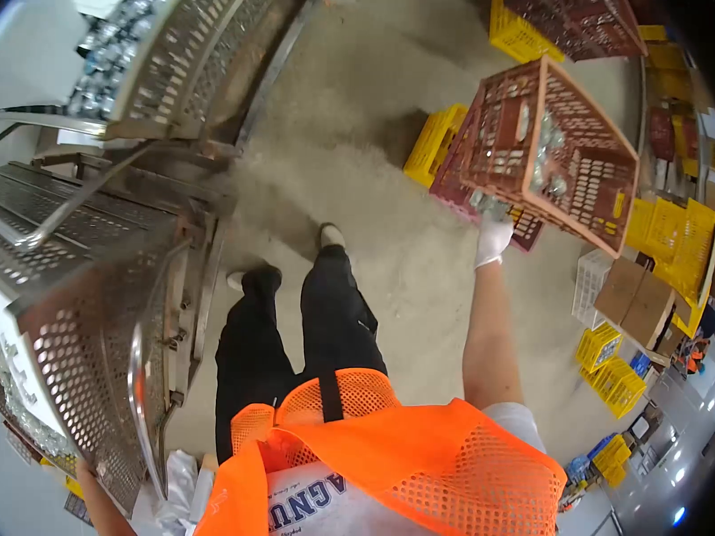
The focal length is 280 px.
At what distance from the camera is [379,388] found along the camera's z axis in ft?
1.454

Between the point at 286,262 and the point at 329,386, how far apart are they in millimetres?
795

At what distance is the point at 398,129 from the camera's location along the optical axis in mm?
1012

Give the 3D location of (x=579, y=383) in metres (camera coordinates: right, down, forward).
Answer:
(2.373, 1.164, 1.974)

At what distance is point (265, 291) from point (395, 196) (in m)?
0.638

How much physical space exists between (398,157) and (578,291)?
155.5 centimetres

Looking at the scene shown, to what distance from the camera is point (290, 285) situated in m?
1.172

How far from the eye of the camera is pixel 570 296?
1.502 m

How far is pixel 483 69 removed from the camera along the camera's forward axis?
100.1 cm

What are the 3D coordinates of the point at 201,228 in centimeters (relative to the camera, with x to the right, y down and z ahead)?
(-39.9, -10.4, 62.1)

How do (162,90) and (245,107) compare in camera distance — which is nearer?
(162,90)

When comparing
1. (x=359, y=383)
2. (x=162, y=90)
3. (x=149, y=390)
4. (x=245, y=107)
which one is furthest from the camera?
(x=245, y=107)

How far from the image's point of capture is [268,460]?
0.260 meters

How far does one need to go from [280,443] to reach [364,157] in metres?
1.021

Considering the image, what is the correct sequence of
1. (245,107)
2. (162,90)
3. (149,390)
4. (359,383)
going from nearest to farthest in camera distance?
(162,90), (359,383), (149,390), (245,107)

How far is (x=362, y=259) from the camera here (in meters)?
1.192

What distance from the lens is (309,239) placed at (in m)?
1.130

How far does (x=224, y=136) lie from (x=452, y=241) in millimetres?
1029

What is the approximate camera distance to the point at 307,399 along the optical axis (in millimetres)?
406

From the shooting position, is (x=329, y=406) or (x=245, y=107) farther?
(x=245, y=107)

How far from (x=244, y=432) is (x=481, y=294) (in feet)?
1.552

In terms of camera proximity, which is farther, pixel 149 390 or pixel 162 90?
pixel 149 390

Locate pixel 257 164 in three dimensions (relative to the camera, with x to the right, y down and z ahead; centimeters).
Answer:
(-39.3, -42.2, 99.8)
